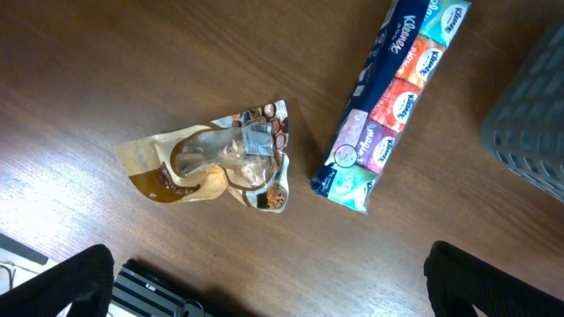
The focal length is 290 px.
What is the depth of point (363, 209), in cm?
34.0
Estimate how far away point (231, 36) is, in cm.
37.0
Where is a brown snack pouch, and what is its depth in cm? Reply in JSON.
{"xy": [222, 154], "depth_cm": 35.7}
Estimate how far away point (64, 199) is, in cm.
40.4
